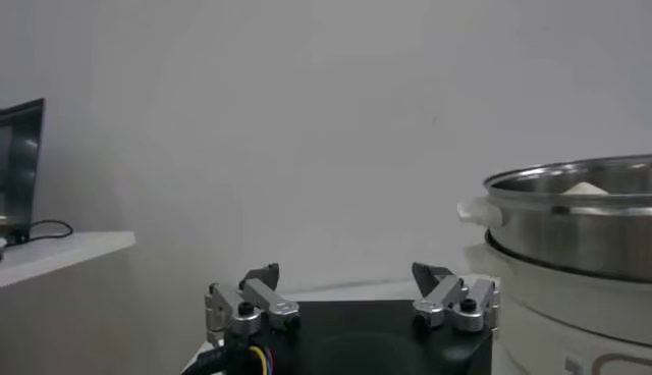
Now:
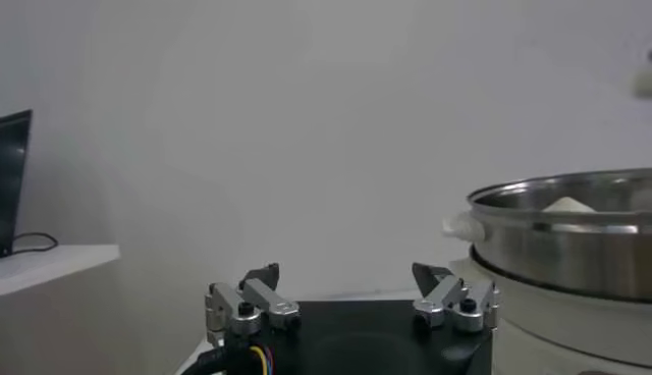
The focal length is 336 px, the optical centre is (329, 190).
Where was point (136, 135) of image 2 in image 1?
[146, 124]
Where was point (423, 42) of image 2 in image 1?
[434, 27]
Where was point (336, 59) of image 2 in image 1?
[346, 46]
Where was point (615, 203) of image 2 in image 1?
[634, 187]
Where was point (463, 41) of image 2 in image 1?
[475, 25]
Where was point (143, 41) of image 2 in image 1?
[151, 30]
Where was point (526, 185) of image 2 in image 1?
[544, 171]
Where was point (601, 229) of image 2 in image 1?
[622, 212]
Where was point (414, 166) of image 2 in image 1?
[424, 154]
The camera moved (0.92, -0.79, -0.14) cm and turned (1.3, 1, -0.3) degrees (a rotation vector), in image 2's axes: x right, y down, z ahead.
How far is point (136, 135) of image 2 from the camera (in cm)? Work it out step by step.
Match in image 1: (146, 124)
Lens distortion: small
Without the rotation = (146, 124) rotated by (-1.3, -1, 0.3) degrees = (139, 130)
Disparity in y = 130 - 135 = -5 px, too small to triangulate
Depth ≈ 70.7 cm
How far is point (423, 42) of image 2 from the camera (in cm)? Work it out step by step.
Match in image 1: (434, 27)
Lens distortion: small
Without the rotation = (434, 27) rotated by (-1.3, -1, 0.3) degrees = (427, 38)
Disparity in x = 427 - 423 = 4 px, too small to triangulate
Depth ≈ 63.9 cm
